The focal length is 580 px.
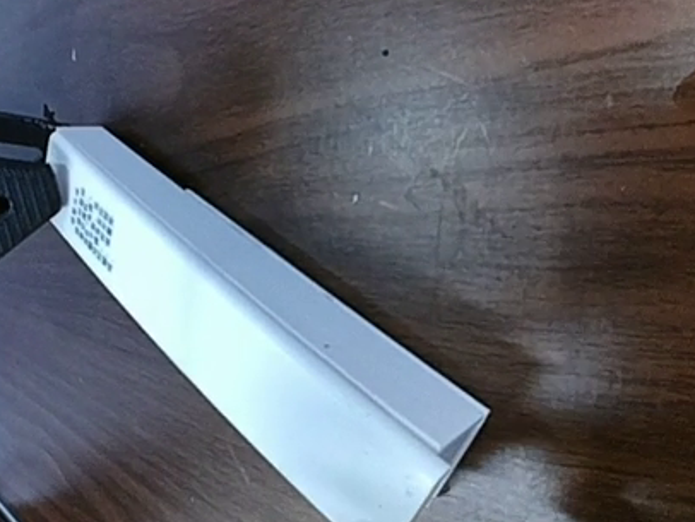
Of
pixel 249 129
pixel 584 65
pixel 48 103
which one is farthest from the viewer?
pixel 48 103

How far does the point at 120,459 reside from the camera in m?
0.214

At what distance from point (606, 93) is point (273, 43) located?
0.265 ft

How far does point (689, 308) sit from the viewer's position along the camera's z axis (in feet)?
0.280

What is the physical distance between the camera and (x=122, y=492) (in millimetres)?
219

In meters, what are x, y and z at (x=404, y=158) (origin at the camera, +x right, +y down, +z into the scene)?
(0.012, -0.021, 0.116)

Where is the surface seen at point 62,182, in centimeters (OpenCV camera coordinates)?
(-8.5, -2.4, 15.9)

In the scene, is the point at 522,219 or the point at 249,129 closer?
the point at 522,219

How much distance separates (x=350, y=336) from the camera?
0.116 m

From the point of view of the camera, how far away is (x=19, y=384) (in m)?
0.283

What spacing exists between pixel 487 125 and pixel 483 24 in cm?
1.9

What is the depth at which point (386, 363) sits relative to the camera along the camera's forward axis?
0.112 m

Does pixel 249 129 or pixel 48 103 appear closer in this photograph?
pixel 249 129

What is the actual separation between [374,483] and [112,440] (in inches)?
6.24

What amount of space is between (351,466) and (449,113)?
0.069 m

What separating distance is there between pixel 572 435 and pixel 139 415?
15.5 cm

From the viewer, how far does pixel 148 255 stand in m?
0.133

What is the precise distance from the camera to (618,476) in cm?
9.5

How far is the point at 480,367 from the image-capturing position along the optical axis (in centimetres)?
11.2

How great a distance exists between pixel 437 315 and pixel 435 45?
2.13 inches

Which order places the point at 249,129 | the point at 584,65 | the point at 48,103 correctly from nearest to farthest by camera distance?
the point at 584,65 < the point at 249,129 < the point at 48,103

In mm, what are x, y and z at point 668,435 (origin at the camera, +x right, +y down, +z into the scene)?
(57, 31, 89)

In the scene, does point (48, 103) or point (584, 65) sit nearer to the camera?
point (584, 65)
